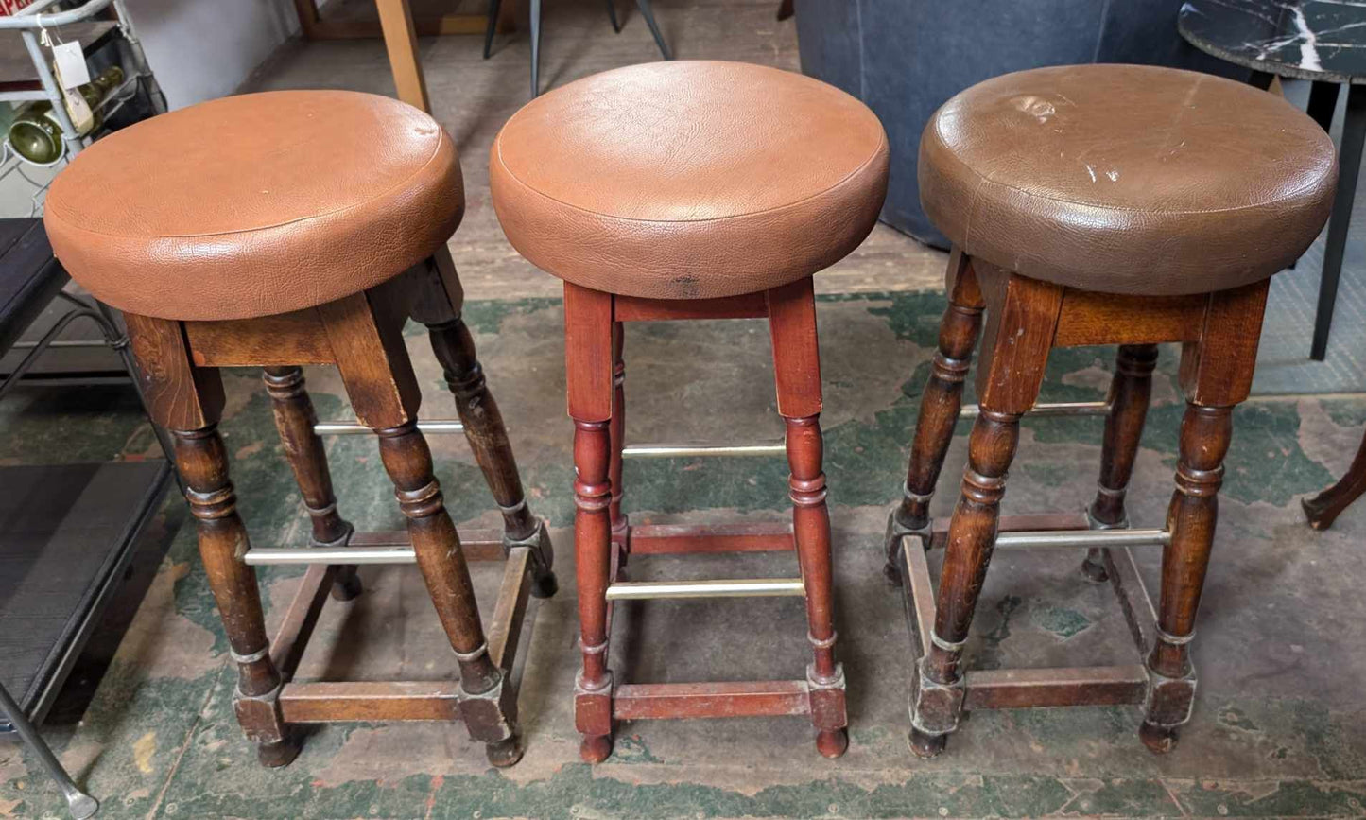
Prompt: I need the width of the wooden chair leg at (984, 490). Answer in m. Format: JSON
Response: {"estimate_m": 0.05}

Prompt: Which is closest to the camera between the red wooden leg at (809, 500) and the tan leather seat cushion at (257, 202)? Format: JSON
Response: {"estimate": "tan leather seat cushion"}

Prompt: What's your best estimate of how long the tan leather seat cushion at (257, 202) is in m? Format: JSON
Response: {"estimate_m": 0.41}

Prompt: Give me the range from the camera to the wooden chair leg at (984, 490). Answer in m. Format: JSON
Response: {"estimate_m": 1.54}

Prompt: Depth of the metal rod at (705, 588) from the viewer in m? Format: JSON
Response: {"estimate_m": 1.66}

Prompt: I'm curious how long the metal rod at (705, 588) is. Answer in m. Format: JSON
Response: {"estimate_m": 0.24}

